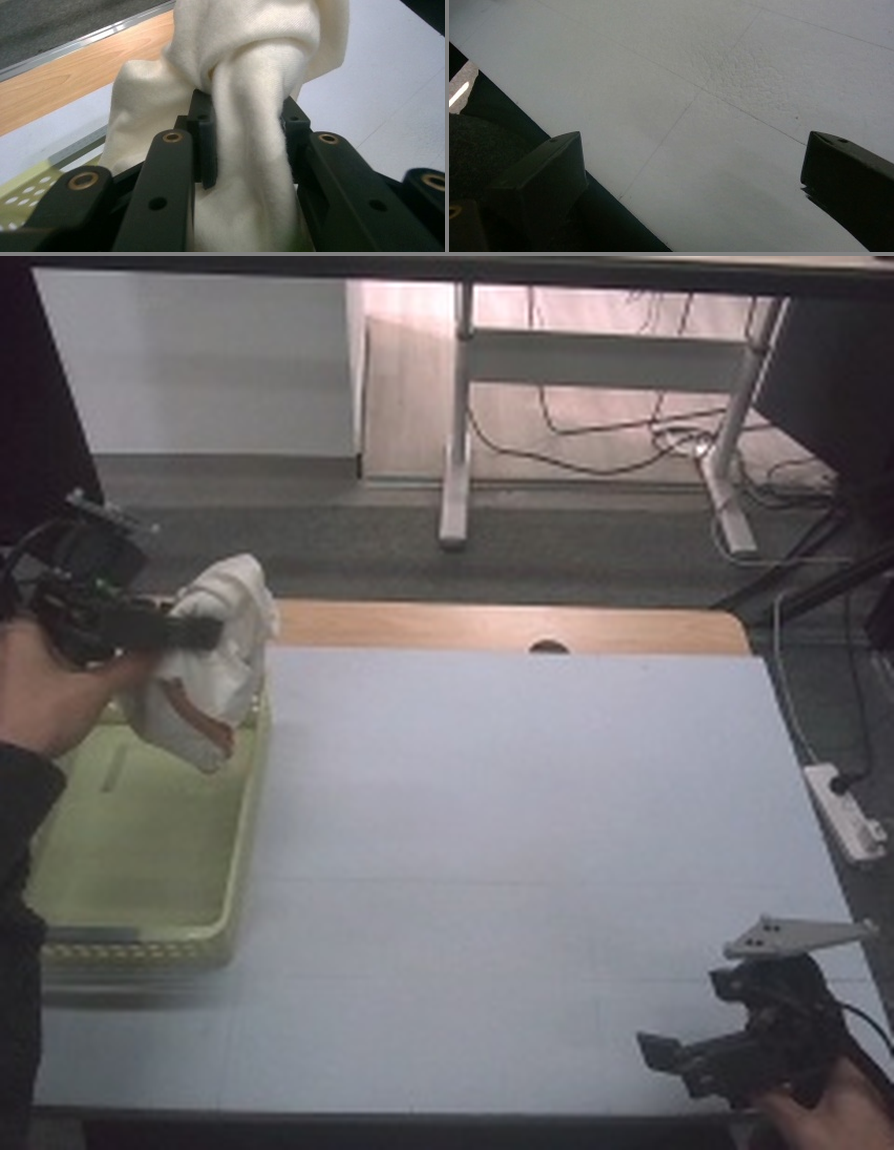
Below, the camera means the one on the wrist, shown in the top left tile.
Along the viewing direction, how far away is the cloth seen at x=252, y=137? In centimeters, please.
8.7
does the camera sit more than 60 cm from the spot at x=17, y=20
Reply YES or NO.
YES
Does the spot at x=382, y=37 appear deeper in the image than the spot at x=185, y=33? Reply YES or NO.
YES
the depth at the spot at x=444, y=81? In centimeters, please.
42.7
